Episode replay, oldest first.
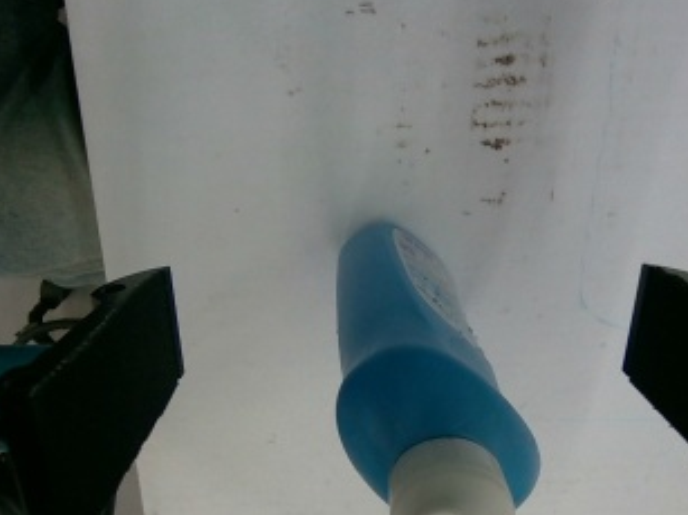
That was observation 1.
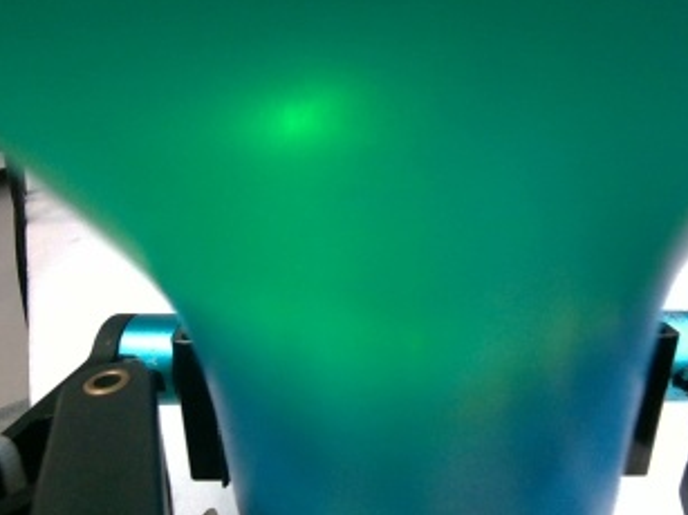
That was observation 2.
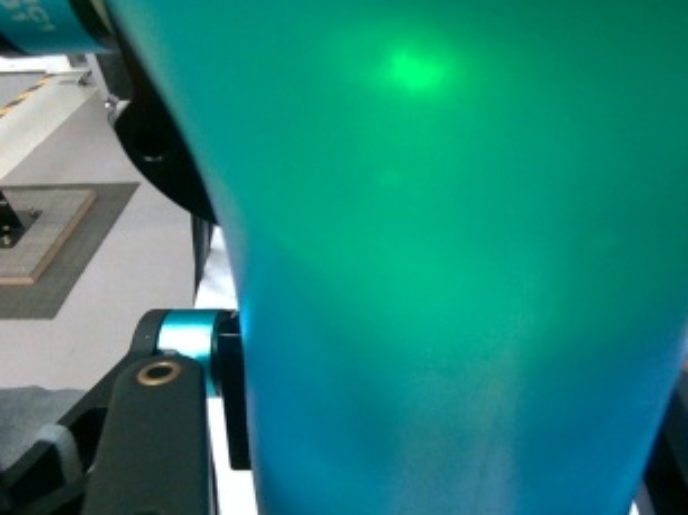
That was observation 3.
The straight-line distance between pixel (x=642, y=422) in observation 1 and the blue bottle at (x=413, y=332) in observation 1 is 26.9 centimetres.
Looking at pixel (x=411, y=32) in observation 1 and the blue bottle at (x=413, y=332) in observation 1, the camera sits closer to the blue bottle at (x=413, y=332) in observation 1.
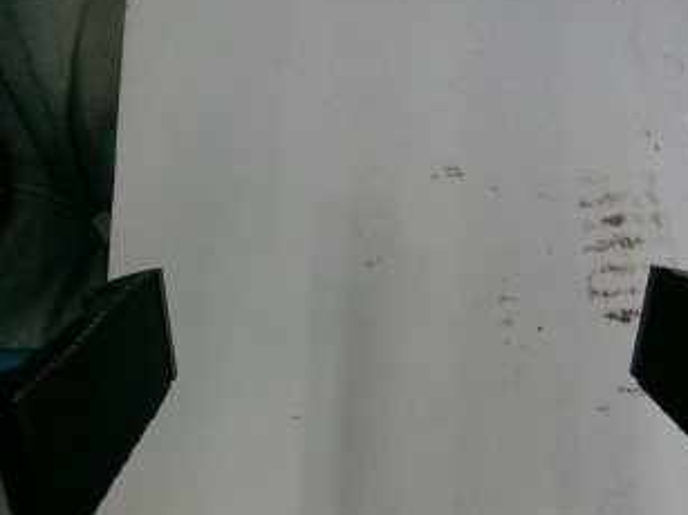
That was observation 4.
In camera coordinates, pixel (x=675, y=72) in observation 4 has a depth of 24.2 centimetres.
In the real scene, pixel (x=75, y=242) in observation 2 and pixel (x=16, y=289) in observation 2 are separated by 133.5 centimetres, point to point.
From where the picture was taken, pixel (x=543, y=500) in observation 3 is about 6.2 centimetres away.
